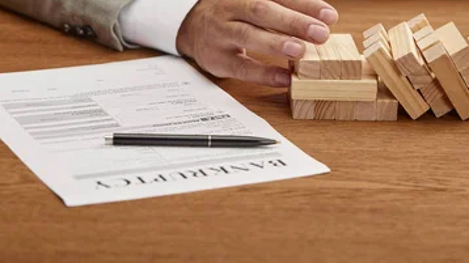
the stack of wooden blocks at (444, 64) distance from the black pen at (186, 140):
0.7 ft
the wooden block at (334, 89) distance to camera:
4.4 ft
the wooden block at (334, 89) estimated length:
0.2 ft
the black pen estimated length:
0.4 ft
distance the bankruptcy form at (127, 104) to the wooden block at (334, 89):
0.6 ft
